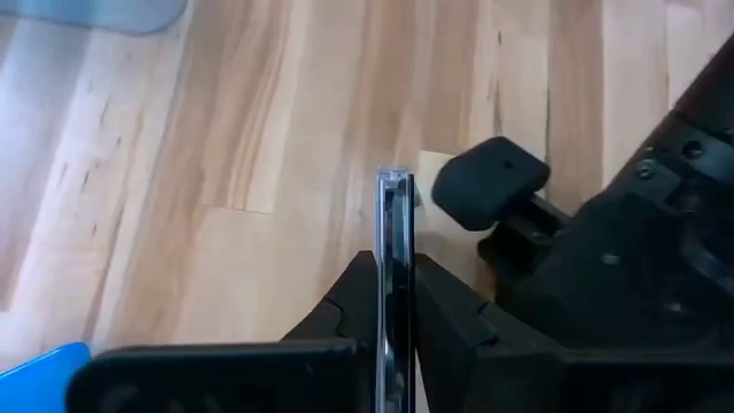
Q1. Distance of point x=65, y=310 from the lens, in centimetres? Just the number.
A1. 20.7

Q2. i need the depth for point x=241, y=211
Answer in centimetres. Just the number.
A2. 22.4

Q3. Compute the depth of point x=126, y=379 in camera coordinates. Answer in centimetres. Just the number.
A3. 3.4

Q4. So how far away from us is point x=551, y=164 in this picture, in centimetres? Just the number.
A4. 24.9

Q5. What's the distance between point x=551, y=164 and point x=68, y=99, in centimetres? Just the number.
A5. 31.0

